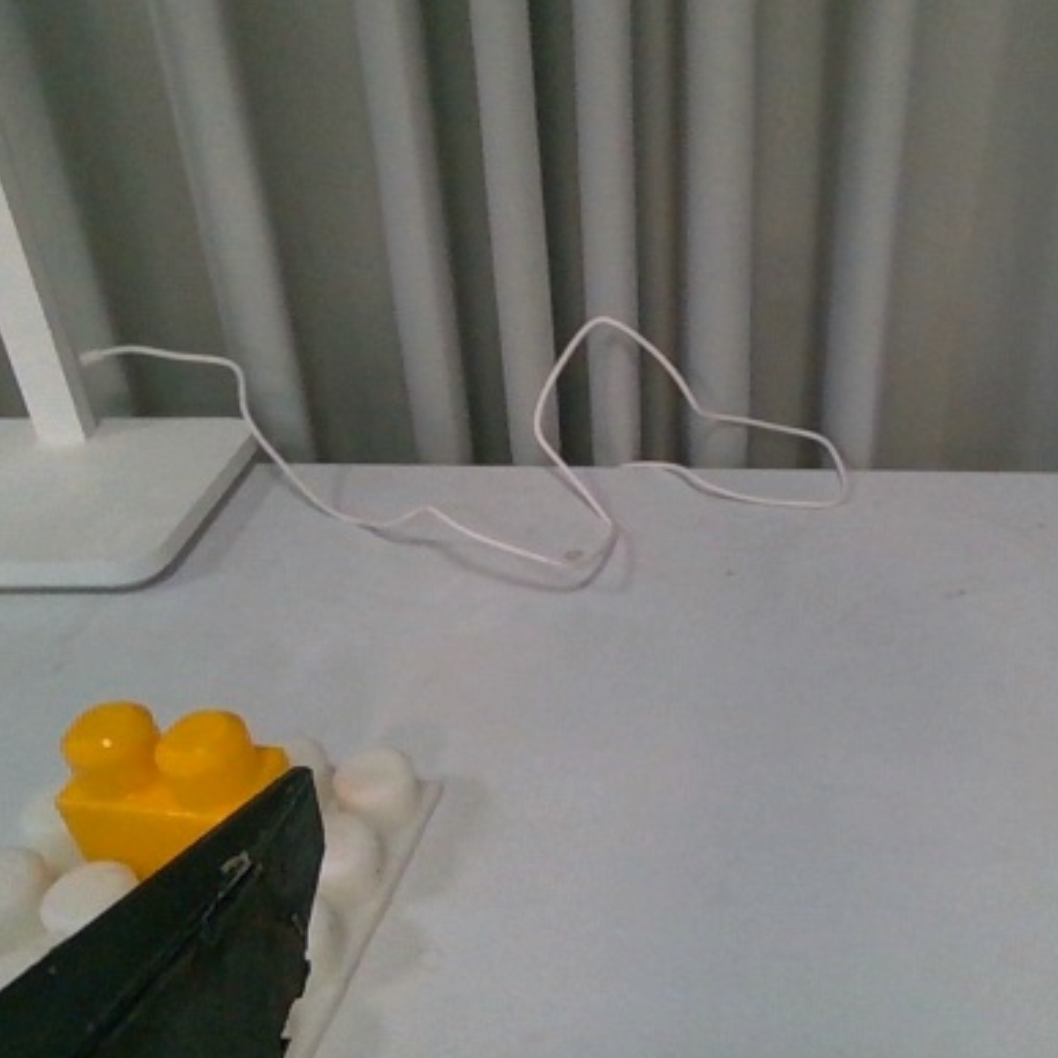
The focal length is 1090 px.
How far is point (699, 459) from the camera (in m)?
0.61
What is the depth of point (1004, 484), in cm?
58.2
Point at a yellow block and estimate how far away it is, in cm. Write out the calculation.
Pixel: (148, 792)
Edges: (69, 830), (226, 712)
Span in the image = √((226 - 69)² + (830 - 712)²) = 196 px
Physical span ≈ 5.8 cm
Depth = focal length × physical span / span in the image = 1090 × 5.8 / 196 = 32.3 cm
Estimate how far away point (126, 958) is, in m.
0.07
